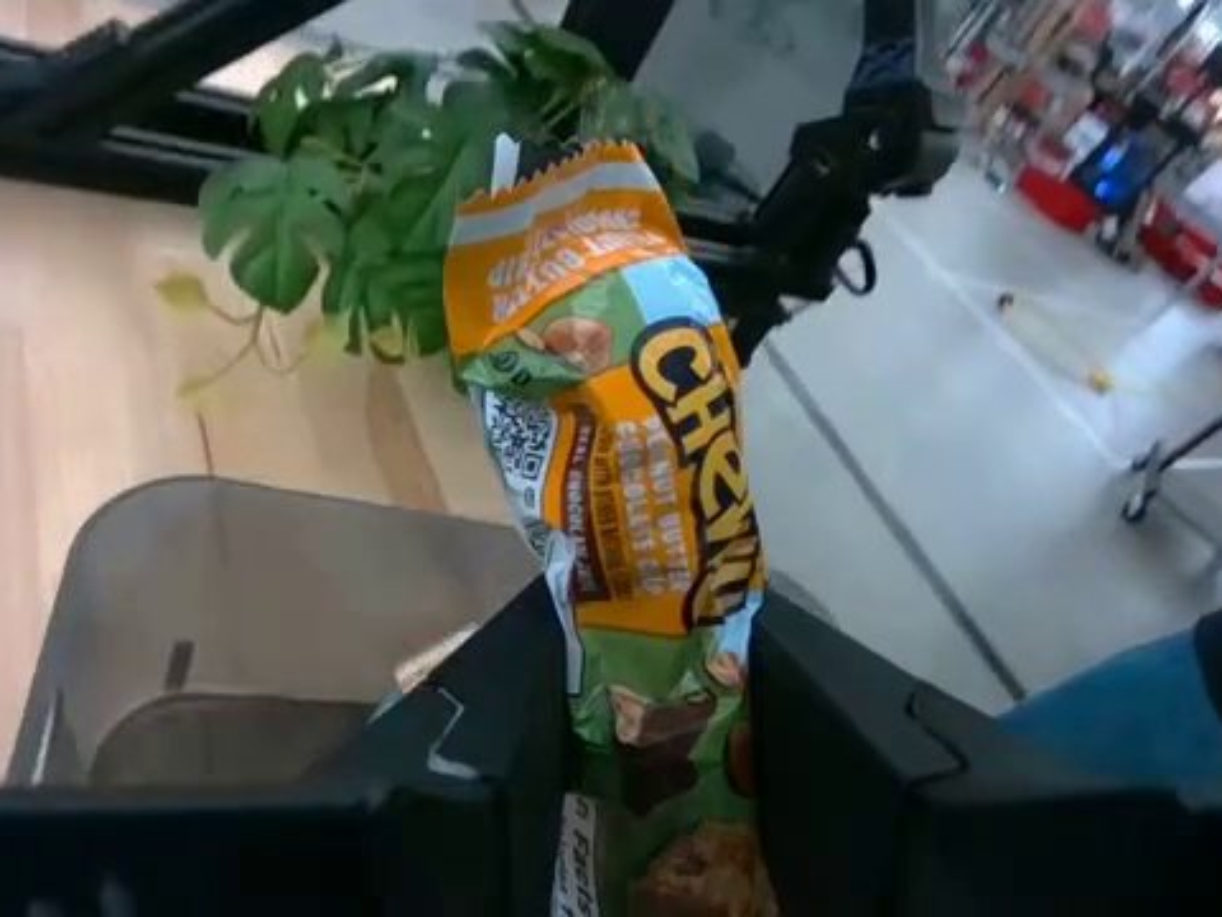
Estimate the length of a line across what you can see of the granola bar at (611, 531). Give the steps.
Real size: about 2.3 cm
Edge pixels: (531, 547), (751, 504)
Size in pixels = sqrt((751 - 531)^2 + (547 - 504)^2) = 224 px
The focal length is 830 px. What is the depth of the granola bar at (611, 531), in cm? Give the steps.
Depth = focal length * real size / size in pixels = 830 * 2.3 / 224 = 8.5 cm
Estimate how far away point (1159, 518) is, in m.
3.001
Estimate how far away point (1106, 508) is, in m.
2.845
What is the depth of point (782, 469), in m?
2.047
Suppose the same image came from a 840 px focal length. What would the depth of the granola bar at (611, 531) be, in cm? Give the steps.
Depth = focal length * real size / size in pixels = 840 * 2.3 / 224 = 8.6 cm
